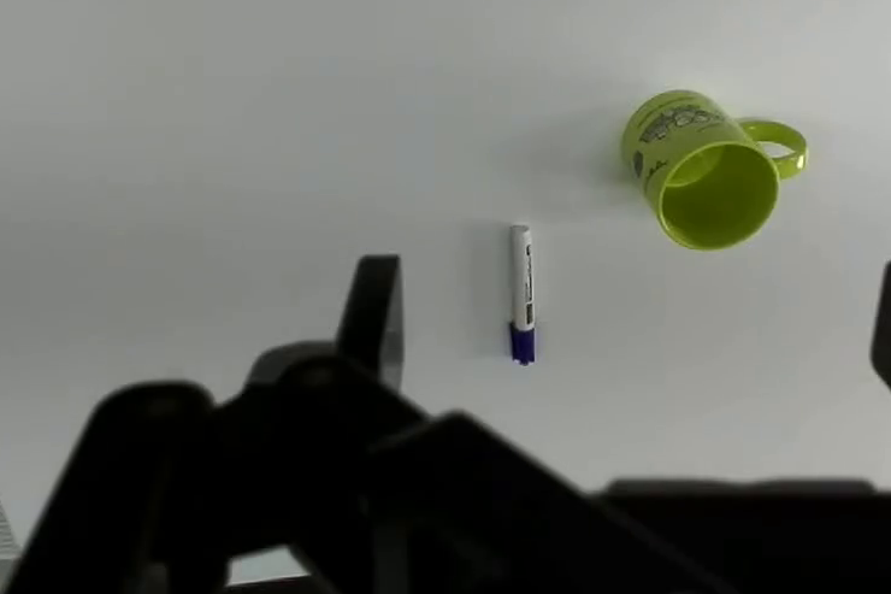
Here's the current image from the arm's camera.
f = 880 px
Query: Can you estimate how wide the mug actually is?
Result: approximately 12 cm
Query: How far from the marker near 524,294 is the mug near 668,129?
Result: approximately 19 cm
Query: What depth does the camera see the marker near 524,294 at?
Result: approximately 72 cm
